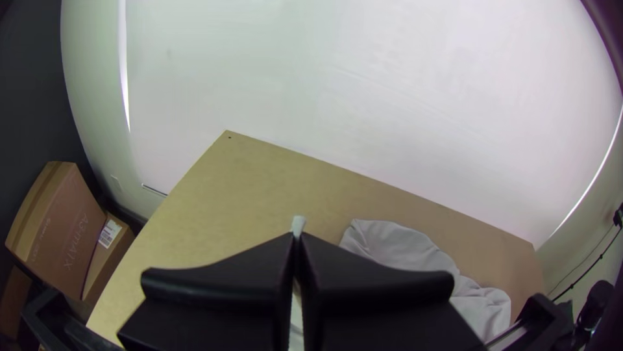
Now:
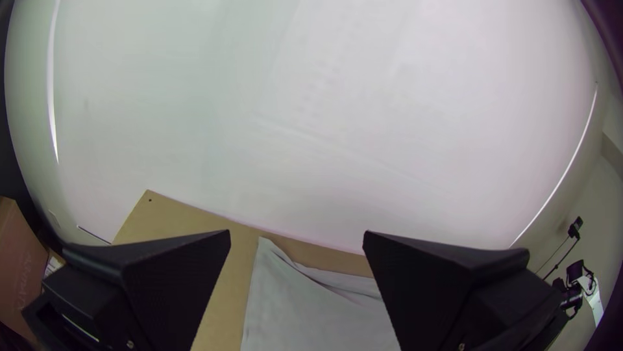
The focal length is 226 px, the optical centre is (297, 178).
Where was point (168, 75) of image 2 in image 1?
[253, 24]
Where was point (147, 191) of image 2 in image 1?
[226, 131]
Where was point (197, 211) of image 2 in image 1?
[275, 148]
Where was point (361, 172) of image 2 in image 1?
[425, 109]
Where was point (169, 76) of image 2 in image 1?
[254, 24]
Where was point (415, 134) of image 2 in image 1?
[468, 76]
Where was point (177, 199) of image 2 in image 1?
[255, 138]
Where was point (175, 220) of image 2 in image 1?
[254, 153]
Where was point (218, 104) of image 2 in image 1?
[300, 46]
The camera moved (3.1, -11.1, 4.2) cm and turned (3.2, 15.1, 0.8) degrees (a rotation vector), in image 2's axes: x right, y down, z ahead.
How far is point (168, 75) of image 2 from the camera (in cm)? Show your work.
Same point in image 1: (253, 24)
Lens distortion: too large to triangulate
Depth by eye ≈ 30.1 cm
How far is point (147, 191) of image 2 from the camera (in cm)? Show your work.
Same point in image 1: (226, 131)
Lens distortion: too large to triangulate
Depth by eye ≈ 42.5 cm
